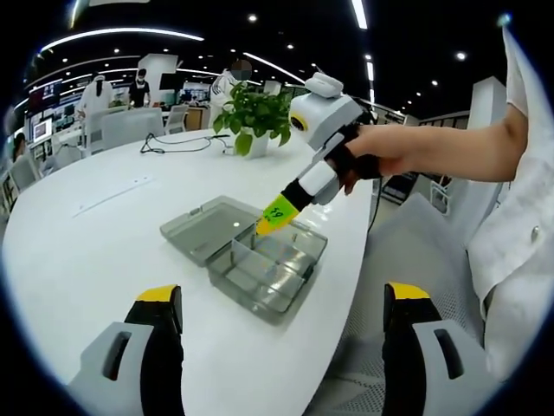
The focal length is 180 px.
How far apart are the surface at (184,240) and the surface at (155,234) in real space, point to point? Approx. 8.4 cm
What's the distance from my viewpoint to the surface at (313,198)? Approx. 17.8 cm
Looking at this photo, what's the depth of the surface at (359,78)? Approx. 381.0 cm
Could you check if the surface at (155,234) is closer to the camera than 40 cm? Yes
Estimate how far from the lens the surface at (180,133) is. Approx. 98.8 cm
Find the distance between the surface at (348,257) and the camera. Approx. 32.5 cm
